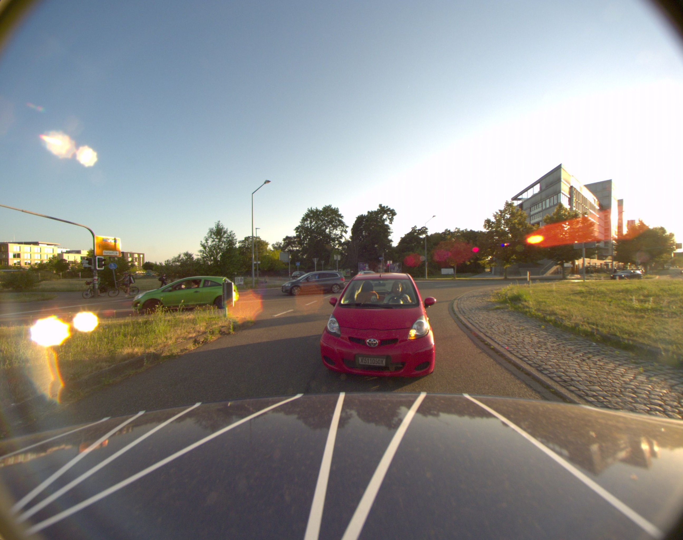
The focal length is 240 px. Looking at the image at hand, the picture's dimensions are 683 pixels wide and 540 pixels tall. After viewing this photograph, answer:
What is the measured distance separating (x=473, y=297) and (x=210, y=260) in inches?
1111

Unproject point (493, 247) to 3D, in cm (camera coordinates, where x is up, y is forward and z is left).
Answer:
(414, 4004, -2516)

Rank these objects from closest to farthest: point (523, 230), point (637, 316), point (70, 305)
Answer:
1. point (637, 316)
2. point (70, 305)
3. point (523, 230)

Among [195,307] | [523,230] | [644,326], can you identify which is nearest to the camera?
[644,326]

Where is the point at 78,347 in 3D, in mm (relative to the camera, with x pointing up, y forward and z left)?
(-1520, 4916, 5414)

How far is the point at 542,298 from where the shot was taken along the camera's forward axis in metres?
10.1

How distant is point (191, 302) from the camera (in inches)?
393

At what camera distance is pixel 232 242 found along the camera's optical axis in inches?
1155

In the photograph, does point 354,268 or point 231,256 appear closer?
point 231,256

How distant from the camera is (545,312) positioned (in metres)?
7.10

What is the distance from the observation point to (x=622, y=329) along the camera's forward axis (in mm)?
5077

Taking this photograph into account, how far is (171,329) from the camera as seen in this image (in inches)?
246

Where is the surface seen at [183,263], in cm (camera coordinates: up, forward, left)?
(104, 2714, 1801)

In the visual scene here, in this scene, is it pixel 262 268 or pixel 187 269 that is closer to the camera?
pixel 187 269

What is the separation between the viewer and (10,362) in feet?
13.7

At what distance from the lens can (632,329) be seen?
4996 mm

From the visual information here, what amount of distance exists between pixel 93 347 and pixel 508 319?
33.6 ft

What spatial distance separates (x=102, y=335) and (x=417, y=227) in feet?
258

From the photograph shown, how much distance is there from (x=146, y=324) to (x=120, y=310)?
22.6ft

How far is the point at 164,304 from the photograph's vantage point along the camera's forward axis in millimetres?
9638

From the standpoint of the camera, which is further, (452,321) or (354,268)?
(354,268)

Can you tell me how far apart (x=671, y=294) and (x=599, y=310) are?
6002mm

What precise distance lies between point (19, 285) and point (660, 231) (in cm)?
10732
